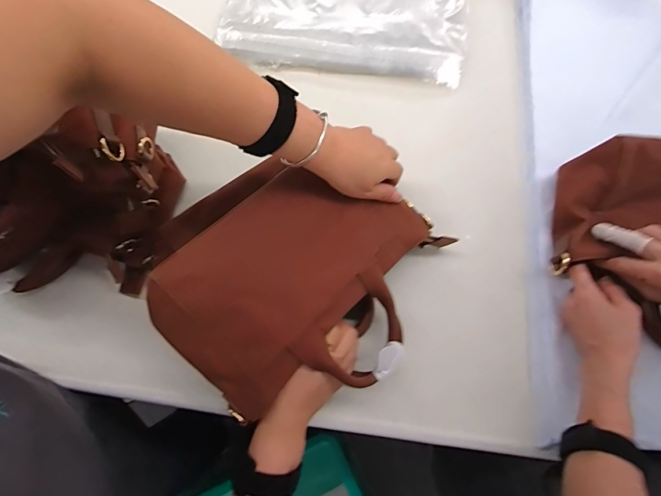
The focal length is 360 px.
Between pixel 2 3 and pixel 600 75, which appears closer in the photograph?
pixel 2 3

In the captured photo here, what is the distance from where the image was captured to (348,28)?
0.604m

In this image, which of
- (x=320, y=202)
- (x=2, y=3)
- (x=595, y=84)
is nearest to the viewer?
(x=2, y=3)

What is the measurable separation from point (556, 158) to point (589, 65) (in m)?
0.184

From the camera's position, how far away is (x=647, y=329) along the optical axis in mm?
423

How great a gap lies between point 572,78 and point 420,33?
0.247 m

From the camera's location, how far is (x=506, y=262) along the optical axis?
0.470 metres

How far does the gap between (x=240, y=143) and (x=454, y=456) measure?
108.8 centimetres

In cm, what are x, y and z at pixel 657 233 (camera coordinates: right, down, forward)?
(35.3, -1.6, 38.4)

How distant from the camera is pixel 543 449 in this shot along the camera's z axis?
1.307 feet

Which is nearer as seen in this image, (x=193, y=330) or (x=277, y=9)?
(x=193, y=330)

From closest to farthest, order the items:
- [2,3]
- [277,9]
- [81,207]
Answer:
[2,3] → [81,207] → [277,9]

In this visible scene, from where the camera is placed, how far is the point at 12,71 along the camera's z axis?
19.0 centimetres

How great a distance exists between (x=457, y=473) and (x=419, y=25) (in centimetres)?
108.2

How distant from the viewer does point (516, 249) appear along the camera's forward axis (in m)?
0.470

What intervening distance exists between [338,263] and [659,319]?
38.6cm

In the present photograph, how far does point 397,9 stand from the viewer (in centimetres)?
61.6

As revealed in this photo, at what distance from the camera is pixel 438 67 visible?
1.851 ft

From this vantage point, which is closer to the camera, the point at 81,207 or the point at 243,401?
the point at 243,401

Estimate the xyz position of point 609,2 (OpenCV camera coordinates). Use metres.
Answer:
(0.466, -0.411, 0.595)

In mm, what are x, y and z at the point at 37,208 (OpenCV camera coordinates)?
(-333, -45, 404)

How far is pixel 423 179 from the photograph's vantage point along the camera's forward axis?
0.544m

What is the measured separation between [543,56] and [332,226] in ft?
1.560
